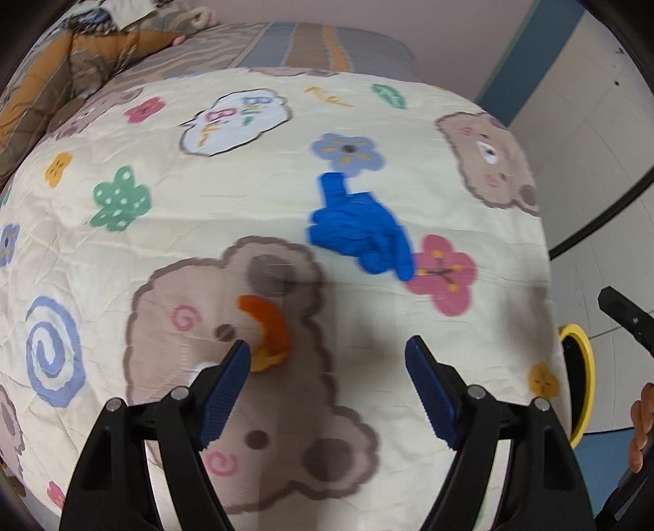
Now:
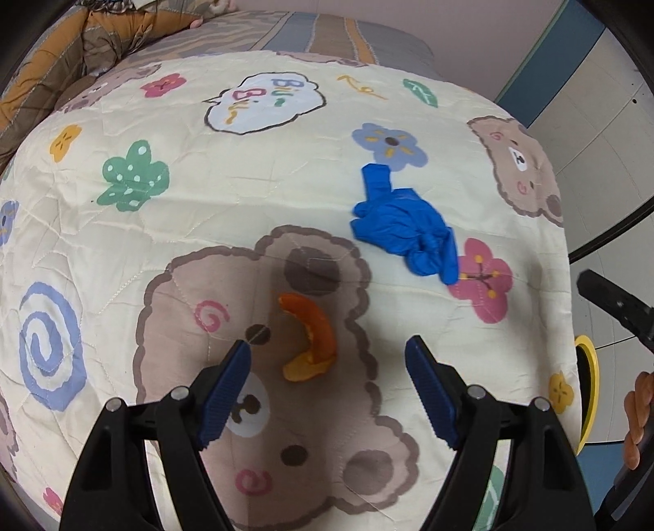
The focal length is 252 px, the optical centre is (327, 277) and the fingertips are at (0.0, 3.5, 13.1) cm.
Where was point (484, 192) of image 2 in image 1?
[448, 189]
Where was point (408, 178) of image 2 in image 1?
[365, 183]
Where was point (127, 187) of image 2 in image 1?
[115, 209]
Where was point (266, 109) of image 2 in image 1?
[235, 129]
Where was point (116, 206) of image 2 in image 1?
[106, 227]
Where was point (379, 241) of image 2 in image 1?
[331, 244]
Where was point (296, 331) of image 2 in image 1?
[255, 329]
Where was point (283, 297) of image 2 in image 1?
[244, 299]
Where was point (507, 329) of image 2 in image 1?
[473, 321]
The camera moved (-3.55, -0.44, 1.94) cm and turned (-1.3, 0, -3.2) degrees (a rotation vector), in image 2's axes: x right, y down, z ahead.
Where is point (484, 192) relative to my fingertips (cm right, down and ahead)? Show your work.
Same point in image 1: (448, 189)
Lens distortion: too large to triangulate
Depth by eye: about 25.1 cm
Right of the camera: about 19.1 cm
Down from the camera: about -10.3 cm
Offset = (right, down, depth) - fingertips = (19.1, -10.3, 25.1) - (0.0, 3.5, 13.1) = (19.1, -13.8, 12.0) cm
Between the fingers? no
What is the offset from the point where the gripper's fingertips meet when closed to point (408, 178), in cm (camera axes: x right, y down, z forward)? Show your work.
Same point in image 1: (365, 183)
Lens distortion: too large to triangulate
Depth by eye: about 22.8 cm
Right of the camera: about 8.0 cm
Down from the camera: about -9.9 cm
Offset = (right, down, depth) - fingertips = (8.0, -9.9, 22.8) - (0.0, 3.5, 13.1) = (8.0, -13.4, 9.7) cm
Between the fingers? no
